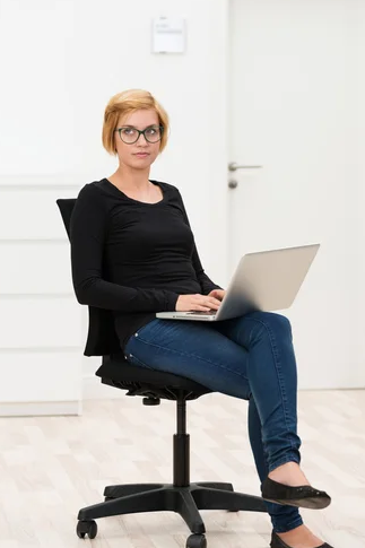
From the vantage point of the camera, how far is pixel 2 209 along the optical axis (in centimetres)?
740

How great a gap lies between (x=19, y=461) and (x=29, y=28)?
97.9 inches

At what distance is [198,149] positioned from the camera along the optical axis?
817 centimetres

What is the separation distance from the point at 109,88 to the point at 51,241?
3.09ft

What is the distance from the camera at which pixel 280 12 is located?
327 inches

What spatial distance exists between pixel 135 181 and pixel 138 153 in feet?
0.37

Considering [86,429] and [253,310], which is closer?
[253,310]

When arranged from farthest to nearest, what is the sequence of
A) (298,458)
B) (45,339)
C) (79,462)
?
(45,339) → (79,462) → (298,458)

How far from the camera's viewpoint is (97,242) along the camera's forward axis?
4797mm

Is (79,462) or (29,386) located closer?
(79,462)

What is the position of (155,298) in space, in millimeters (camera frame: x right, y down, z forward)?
(-74, 68, 4726)

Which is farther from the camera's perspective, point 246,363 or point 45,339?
point 45,339

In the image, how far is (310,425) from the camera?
725 cm

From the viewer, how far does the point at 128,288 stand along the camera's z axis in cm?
475

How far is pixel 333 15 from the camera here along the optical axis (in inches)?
329

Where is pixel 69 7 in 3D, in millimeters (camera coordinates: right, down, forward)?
(-521, -1229, 7985)

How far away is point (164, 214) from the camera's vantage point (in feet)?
16.5

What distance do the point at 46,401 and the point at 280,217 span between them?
5.24ft

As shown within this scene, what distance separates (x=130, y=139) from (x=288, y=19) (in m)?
3.53

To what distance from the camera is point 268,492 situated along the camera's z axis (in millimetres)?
4304

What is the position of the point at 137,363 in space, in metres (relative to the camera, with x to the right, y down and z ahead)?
(-0.12, 0.24, 4.74)

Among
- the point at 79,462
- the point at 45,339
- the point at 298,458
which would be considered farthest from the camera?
the point at 45,339

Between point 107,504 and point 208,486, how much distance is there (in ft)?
1.54
